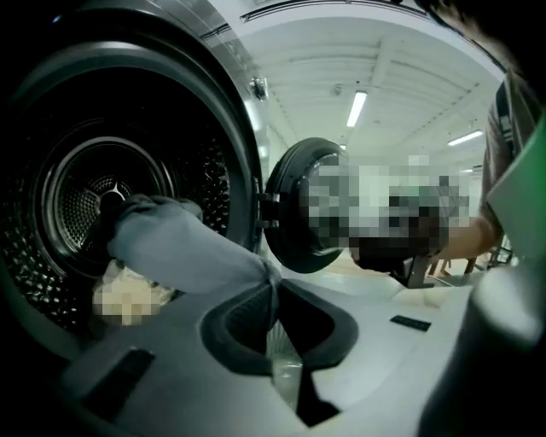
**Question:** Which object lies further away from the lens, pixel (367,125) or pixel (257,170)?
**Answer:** pixel (367,125)

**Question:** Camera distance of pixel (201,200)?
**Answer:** 18.6 inches

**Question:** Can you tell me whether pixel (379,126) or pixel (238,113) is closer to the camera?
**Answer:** pixel (238,113)

